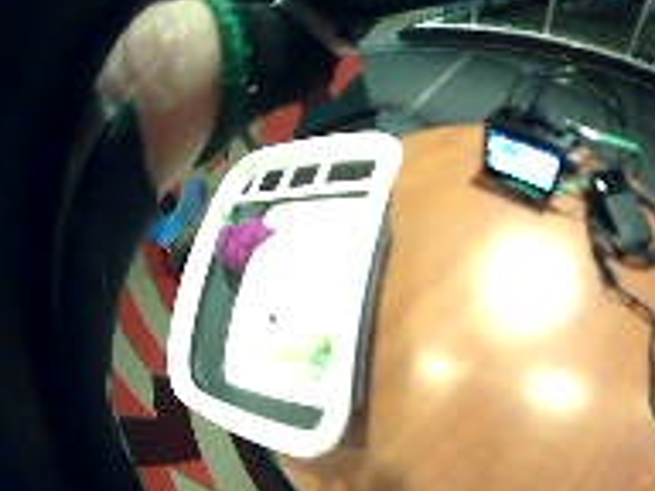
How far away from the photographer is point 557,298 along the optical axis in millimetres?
250

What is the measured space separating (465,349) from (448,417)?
0.087 m

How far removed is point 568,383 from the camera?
0.201 metres

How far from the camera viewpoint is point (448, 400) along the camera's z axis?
0.273 m

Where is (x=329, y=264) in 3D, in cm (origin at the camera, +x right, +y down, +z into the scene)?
(0.2, 2.6, 41.5)

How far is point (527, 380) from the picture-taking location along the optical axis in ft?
0.760

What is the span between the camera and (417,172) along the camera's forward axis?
46.7 cm

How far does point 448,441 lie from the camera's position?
9.94 inches

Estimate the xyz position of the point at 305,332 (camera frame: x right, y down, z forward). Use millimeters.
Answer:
(-37, 111, 379)

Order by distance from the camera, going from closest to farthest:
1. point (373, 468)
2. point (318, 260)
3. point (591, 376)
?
point (591, 376) < point (373, 468) < point (318, 260)

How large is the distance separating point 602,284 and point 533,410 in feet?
0.627

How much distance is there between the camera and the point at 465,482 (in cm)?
22.1

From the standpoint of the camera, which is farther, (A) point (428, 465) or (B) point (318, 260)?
(B) point (318, 260)

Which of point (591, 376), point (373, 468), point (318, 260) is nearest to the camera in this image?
point (591, 376)

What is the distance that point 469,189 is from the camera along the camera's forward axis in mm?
395

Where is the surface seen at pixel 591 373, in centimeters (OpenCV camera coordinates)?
(27.3, 15.5, 18.8)

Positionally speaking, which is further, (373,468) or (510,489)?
(373,468)

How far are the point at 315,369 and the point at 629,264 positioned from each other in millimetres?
448

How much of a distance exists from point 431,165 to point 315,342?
1.127 feet

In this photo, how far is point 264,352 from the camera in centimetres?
39.3

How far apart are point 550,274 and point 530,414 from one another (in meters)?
0.184

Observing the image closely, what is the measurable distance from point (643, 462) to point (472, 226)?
1.321ft
